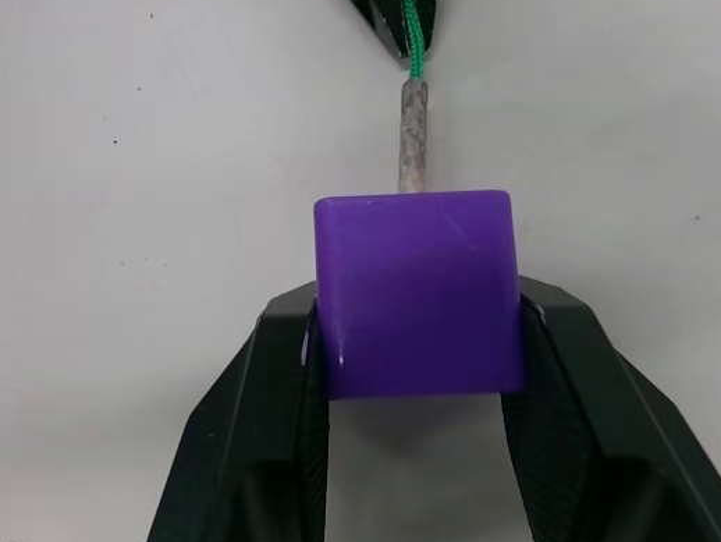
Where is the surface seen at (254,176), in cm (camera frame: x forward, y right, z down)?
(11.0, -2.2, -1.9)

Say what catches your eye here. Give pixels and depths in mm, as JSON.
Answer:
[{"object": "purple block", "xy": [422, 291], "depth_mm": 77}]

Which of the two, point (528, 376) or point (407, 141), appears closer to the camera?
point (528, 376)

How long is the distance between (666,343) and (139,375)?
0.096m

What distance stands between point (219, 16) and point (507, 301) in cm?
9.1

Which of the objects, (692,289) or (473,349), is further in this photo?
(692,289)

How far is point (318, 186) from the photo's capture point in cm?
10.7

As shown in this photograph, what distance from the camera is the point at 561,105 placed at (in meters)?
0.108

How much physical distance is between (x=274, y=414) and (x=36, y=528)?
64mm

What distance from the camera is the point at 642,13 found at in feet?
0.370

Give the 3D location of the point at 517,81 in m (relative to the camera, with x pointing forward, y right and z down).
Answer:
(0.109, 0.032, -0.038)

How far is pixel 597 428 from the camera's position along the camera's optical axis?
0.200 feet

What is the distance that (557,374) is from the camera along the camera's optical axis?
0.067 metres

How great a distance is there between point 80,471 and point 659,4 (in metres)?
0.147

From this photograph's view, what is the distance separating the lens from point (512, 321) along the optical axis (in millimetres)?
78

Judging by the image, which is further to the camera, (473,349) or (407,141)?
(407,141)

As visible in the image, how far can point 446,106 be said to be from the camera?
4.25 inches

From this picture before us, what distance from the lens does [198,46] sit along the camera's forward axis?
11.8cm
